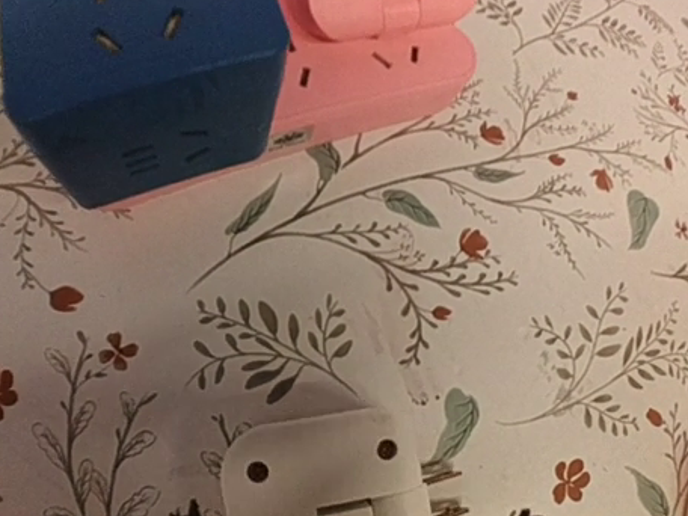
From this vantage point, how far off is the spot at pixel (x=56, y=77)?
Looks like 8.5 centimeters.
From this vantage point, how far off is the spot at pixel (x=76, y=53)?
Looks like 8.6 centimeters.
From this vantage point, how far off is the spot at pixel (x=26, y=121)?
Looks like 8.3 centimeters.
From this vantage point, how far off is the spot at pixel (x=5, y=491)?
Looks like 12.7 centimeters.
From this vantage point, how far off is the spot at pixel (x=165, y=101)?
Looks like 9.7 centimeters.
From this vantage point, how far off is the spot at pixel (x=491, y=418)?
Looks like 16.1 centimeters.
